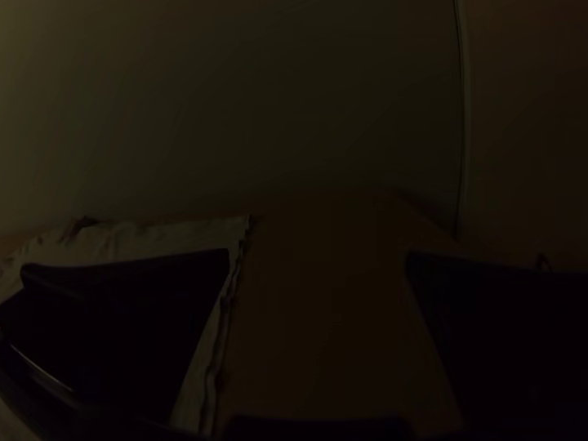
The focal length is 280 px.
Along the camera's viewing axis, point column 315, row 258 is 358 mm out.
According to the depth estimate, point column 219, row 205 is 608 mm from the camera.
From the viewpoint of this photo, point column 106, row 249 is 429 mm away.
